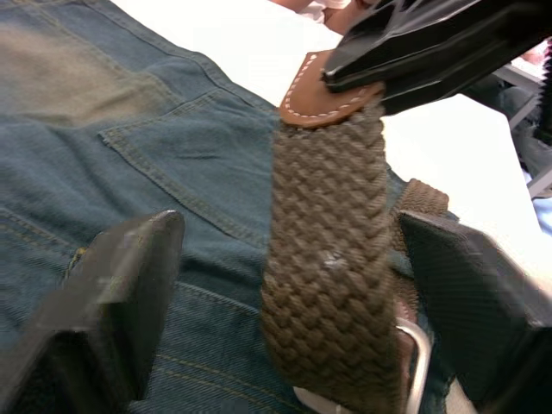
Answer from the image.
[request] Estimate the camera's range to the braided belt located at (x=332, y=260). In centimetres, please. Tell me briefly.
[reply] That's 8.7 cm.
[request] For this image, determine the depth of the spot at pixel (x=116, y=62). In centimetres, please. Tell me briefly.
[reply] It's about 38.7 cm away.
[request] The spot at pixel (x=334, y=332) is how far from the braided belt located at (x=332, y=260)? In centimetres, please. Tell me briefly.
[reply] Approximately 1.8 cm.
[request] Is the spot at pixel (x=375, y=244) less than 12 cm from the camera? Yes or no?
[reply] yes
[request] I'd like the distance from the camera to the spot at pixel (x=145, y=225). In centimetres, please. Tell me briefly.
[reply] Somewhere near 8.0 cm.
[request] Looking at this photo, is the spot at pixel (x=37, y=46) farther from the camera than the spot at pixel (x=437, y=222)? Yes or no?
[reply] yes
[request] What distance separates the spot at pixel (x=437, y=222) from the spot at pixel (x=216, y=116)? In centimetres, please. Tell me briefly.
[reply] Straight line: 30.9 cm.
